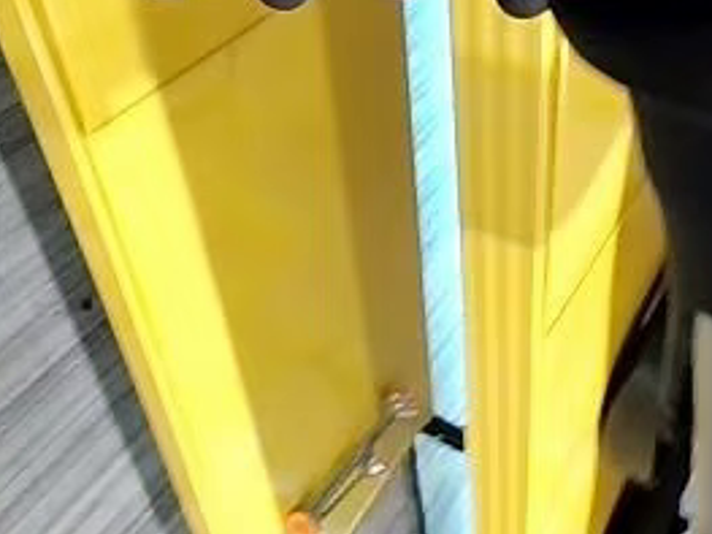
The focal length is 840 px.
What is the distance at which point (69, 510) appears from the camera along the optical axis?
88.0cm

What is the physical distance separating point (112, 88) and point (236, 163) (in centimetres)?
15.6

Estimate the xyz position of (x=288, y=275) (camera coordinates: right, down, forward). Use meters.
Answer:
(-0.066, 0.007, 0.827)

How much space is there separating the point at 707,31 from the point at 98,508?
37.26 inches

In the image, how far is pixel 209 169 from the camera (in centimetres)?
69.4

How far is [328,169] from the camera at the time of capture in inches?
32.79

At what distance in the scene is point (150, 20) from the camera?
597 millimetres

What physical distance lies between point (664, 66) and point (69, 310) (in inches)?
31.57

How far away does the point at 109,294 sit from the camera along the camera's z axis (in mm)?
668

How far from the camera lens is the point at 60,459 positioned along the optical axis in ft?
2.796

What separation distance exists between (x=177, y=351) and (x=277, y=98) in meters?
0.235

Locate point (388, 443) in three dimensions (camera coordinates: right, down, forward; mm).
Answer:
(39, 213, 1074)

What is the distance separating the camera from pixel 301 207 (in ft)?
2.666

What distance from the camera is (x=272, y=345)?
840 millimetres

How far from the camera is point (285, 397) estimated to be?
88.3cm

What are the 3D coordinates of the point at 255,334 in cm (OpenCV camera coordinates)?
(-9.6, 6.3, 81.3)
